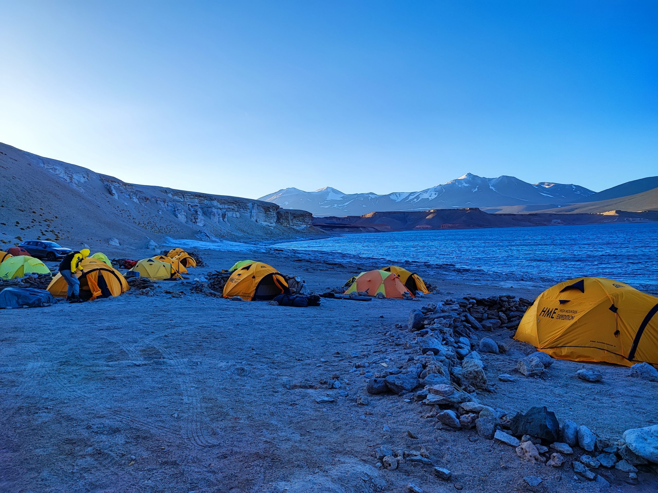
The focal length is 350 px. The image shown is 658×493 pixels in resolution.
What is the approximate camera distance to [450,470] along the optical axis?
10.2ft

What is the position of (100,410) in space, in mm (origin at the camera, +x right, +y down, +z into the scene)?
(-2674, 1917, 4121)

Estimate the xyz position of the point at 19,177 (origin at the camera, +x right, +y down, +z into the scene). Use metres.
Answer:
(-32.32, -7.18, 36.81)

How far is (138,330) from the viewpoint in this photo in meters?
7.82

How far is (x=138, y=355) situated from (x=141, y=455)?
332 cm

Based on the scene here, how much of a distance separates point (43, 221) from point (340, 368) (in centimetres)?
3764

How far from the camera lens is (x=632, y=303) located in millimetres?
6562

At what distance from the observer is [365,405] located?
14.7 ft

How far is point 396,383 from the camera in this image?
4695 mm

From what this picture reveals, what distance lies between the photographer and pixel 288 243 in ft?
253

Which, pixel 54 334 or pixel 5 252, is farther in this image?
pixel 5 252

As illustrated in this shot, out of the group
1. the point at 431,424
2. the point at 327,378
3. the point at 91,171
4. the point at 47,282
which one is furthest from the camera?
the point at 91,171

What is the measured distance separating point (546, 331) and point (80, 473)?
7.80 meters

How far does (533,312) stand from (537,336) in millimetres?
615

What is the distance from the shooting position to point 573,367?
613 centimetres

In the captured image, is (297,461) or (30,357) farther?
(30,357)

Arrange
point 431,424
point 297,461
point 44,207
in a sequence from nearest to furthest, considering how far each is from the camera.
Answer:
point 297,461 < point 431,424 < point 44,207

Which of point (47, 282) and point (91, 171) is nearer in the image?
point (47, 282)

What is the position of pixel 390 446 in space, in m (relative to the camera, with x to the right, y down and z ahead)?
(0.60, 1.96, 3.45)

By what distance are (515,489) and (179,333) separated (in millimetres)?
6845

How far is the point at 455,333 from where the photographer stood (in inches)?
303

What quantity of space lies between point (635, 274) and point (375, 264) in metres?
20.9

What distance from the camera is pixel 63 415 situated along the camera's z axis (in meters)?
3.95
